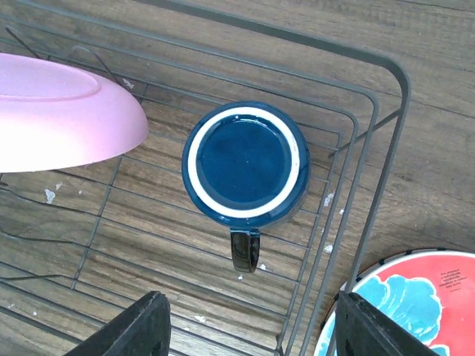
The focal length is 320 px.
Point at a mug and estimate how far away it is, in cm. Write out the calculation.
Pixel: (246, 154)
Edge pixels: (212, 111), (280, 220)
Span in the image = sqrt((280 - 212)^2 + (220 - 111)^2) = 128 px
True span ≈ 8.2 cm
Depth = focal length * true span / span in the image = 320 * 8.2 / 128 = 20.5 cm
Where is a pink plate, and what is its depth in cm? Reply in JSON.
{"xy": [57, 116], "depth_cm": 18.7}
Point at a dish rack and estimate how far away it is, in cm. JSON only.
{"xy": [264, 353], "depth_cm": 28.7}
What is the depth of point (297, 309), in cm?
29.0
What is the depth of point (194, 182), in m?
0.20
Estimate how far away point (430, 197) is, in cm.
29.1
